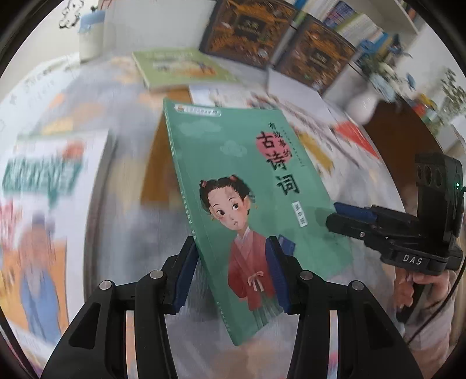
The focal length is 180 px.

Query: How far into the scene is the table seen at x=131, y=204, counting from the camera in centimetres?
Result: 13.7
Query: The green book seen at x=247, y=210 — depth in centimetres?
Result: 13.8
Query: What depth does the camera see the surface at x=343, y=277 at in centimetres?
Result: 17.2
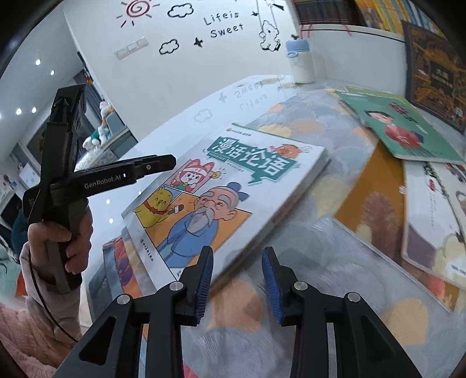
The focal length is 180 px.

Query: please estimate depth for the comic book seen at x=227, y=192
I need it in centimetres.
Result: 18.0
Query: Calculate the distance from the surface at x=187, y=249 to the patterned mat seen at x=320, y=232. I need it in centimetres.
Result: 11.7
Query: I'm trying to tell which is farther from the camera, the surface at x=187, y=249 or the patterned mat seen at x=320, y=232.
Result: surface at x=187, y=249
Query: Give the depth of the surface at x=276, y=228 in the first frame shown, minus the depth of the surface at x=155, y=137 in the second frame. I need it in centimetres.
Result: -31.7
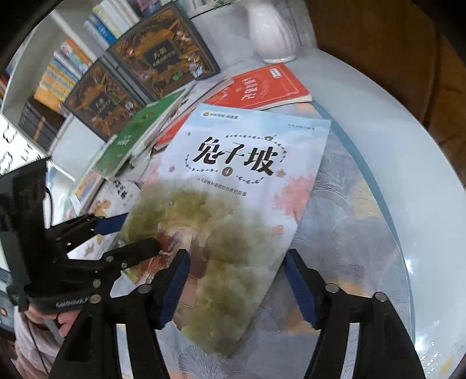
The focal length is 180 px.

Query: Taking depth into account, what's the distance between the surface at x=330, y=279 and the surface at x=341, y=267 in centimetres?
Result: 1.1
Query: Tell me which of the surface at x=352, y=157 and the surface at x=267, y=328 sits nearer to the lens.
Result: surface at x=267, y=328
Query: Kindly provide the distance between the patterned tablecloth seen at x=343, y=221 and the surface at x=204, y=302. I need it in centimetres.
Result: 11.6
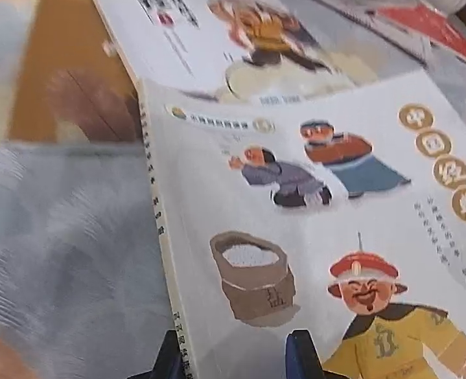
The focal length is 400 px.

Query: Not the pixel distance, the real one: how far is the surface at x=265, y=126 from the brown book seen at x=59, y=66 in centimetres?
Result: 12.0
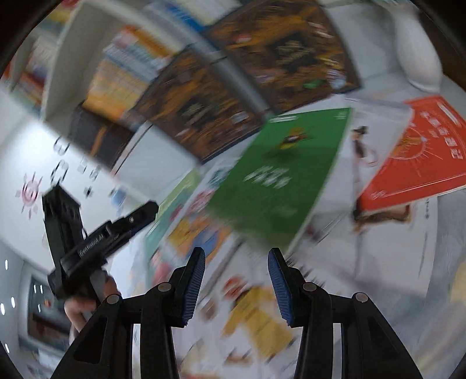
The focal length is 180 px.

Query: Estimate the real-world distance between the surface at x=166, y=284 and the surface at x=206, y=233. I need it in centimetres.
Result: 16.2
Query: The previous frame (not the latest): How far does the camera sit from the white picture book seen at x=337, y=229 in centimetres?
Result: 16.0
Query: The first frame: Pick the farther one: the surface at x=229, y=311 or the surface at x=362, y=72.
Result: surface at x=362, y=72
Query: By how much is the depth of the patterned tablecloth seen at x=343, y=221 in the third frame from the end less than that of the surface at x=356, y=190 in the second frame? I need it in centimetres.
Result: 2.8
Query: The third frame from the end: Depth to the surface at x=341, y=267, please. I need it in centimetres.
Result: 10.0
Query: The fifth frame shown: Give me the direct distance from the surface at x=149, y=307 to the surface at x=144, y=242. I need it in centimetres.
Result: 39.6
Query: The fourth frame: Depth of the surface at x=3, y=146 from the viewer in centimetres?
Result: 16.5
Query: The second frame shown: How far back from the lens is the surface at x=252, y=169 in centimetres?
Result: 18.8
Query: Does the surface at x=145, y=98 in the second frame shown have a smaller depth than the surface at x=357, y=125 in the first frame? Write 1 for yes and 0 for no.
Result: 0
